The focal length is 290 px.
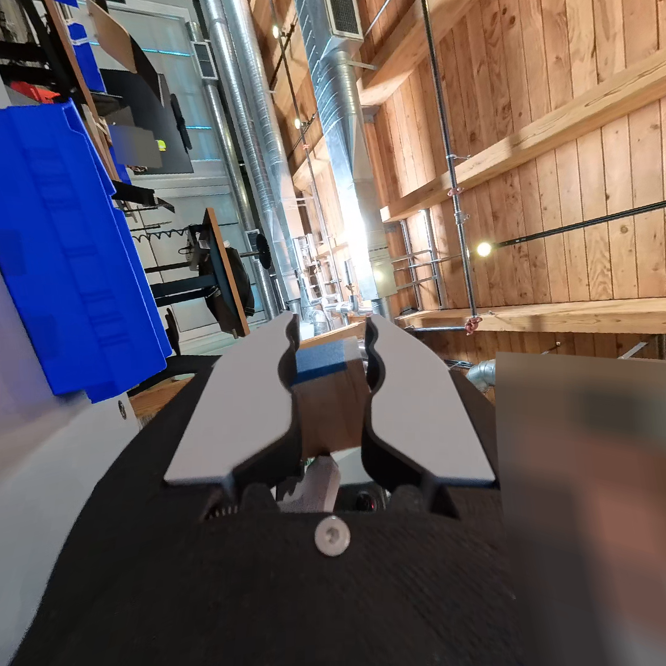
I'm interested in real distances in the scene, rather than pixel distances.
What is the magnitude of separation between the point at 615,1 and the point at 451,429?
2935mm

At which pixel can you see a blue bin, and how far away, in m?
(64, 234), 0.292 m

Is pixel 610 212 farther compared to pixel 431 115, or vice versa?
pixel 431 115

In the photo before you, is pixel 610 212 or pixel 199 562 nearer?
pixel 199 562

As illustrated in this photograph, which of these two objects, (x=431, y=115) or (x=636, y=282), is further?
(x=431, y=115)

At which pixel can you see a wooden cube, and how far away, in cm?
(329,411), 12.4 cm

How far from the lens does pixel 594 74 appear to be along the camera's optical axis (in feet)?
5.943

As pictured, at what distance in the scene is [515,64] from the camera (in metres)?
2.150

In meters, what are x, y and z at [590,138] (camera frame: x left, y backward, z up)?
(-1.682, -1.900, 1.268)

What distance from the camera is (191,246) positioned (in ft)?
6.161

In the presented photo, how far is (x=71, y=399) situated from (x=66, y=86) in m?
2.799

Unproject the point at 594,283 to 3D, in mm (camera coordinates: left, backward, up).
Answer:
(-1895, -2088, 355)

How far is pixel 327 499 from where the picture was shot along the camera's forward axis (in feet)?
0.406

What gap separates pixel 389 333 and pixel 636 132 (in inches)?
105.35

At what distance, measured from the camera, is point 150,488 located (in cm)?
6.1

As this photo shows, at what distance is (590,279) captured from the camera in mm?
2101

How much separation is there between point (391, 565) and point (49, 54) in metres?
2.960

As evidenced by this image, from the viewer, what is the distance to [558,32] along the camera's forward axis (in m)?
1.904

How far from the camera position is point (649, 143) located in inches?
66.55
